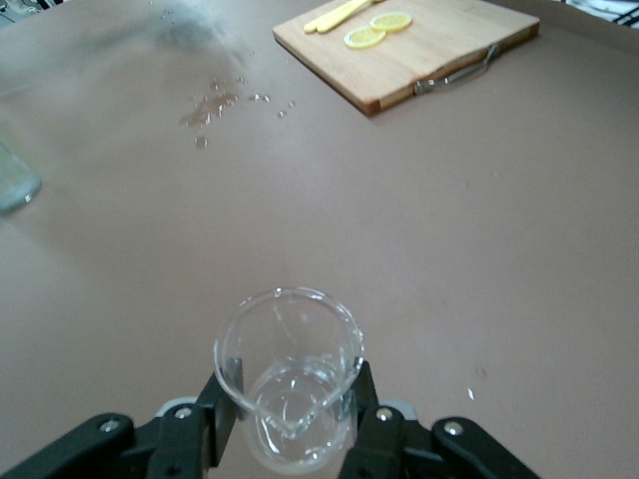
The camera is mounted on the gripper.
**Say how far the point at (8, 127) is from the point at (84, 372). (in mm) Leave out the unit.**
642

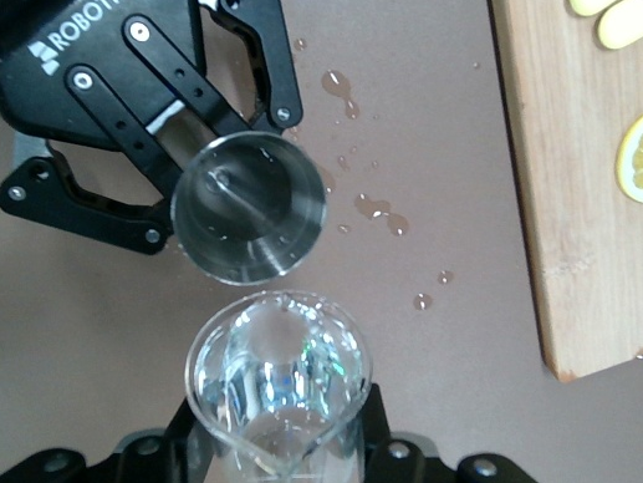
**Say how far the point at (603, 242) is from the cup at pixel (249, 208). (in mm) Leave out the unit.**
249

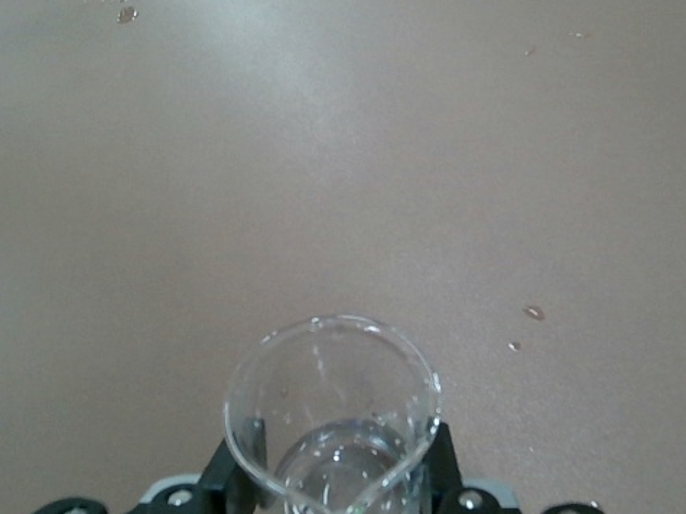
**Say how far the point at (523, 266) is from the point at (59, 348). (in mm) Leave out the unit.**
193

